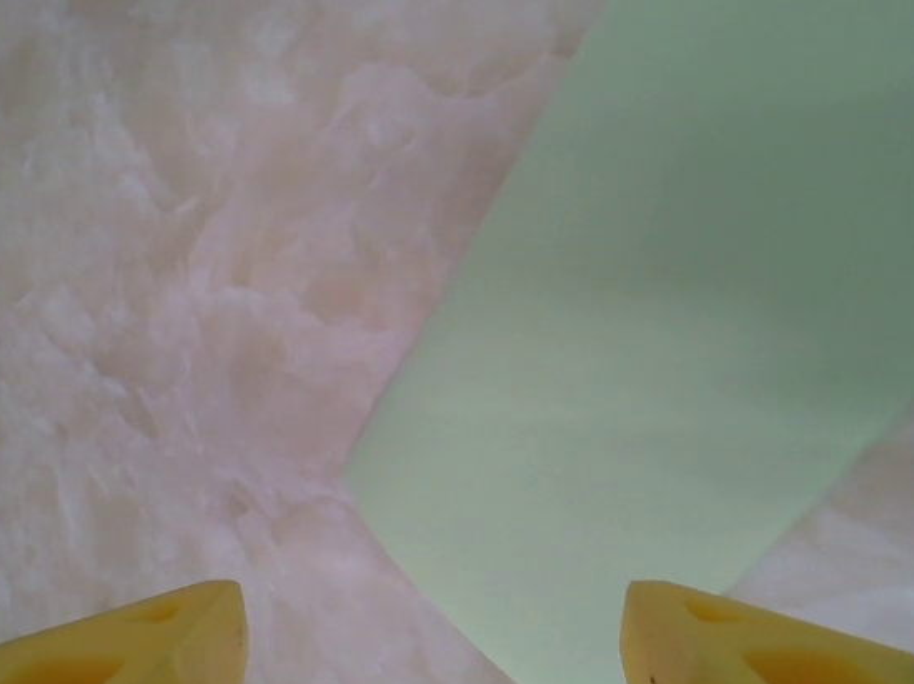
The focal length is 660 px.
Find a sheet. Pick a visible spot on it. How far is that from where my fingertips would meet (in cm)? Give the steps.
Where the fingertips would meet: at (436, 612), depth ≈ 9.3 cm
Sheet: at (698, 325), depth ≈ 13.9 cm
Ahead = object depth - fingertip depth = 13.9 - 9.3 = 4.6 cm
Right of the fingertips ≈ 5.6 cm
Down from the fingertips ≈ -4.4 cm
Total distance = √(ahead² + right² + down²) = √(4.6² + 5.6² + (-4.4)²) = 8.5 cm
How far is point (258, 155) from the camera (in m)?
0.21
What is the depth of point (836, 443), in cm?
12.7
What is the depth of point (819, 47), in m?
0.12
